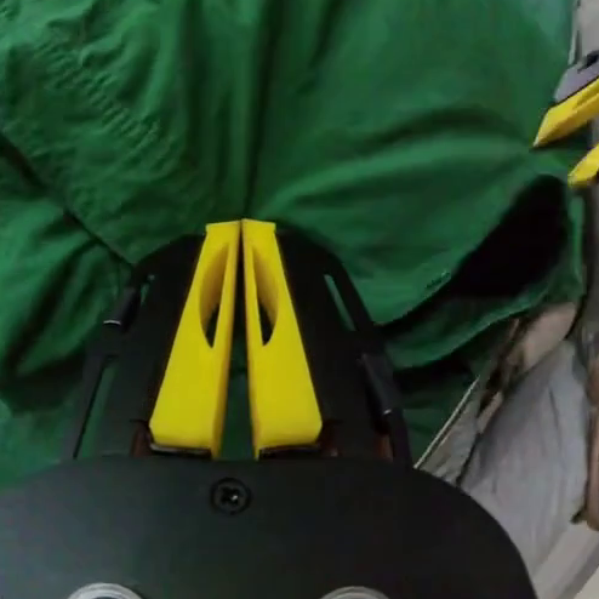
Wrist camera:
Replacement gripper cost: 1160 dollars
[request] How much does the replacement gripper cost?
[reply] The replacement gripper costs 1160 dollars.
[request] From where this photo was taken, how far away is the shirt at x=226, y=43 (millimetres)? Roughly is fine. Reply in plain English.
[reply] Looking through the camera, the shirt at x=226, y=43 is about 146 mm away.
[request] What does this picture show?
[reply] A black gripper with two yellow fingers is held over crumpled green fabric, with part of another yellow-tipped gripper at the right edge.
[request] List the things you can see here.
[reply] Green fabric, black gripper, yellow fingers, a screw, greyish material
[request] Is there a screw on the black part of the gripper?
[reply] Yes, there is a screw near the middle of the black part.
